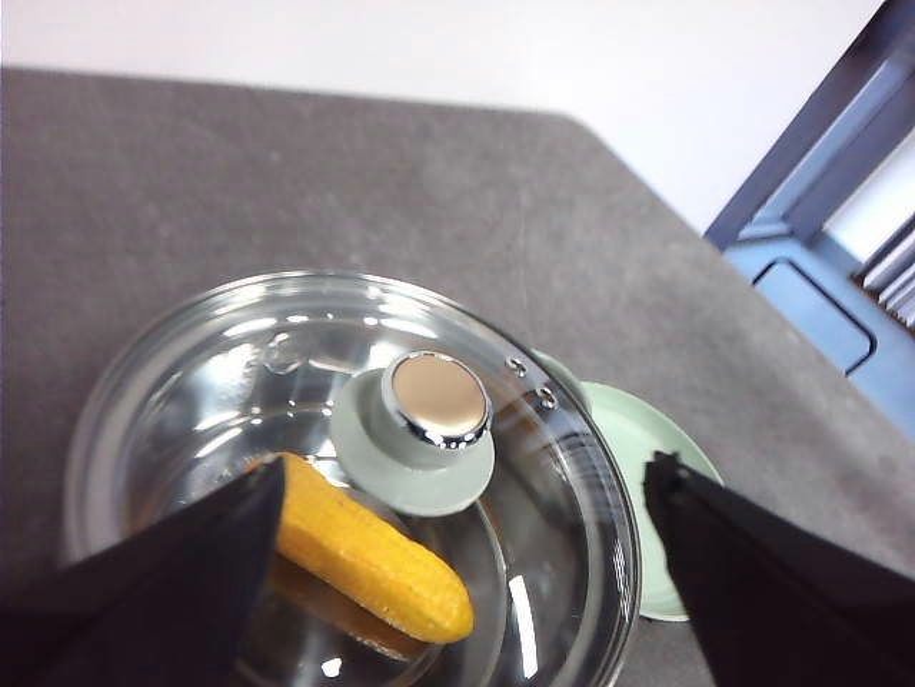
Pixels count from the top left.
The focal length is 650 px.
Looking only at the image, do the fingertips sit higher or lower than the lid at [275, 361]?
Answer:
lower
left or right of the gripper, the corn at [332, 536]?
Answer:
left
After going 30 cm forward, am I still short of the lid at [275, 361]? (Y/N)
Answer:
N
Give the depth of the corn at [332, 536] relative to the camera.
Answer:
~29.5 cm
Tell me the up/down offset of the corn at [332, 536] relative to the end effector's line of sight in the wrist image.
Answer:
11.3 cm down
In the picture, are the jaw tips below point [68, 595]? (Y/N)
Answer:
N
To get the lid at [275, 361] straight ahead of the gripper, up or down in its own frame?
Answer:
down
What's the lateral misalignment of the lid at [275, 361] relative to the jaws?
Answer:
9.9 cm left
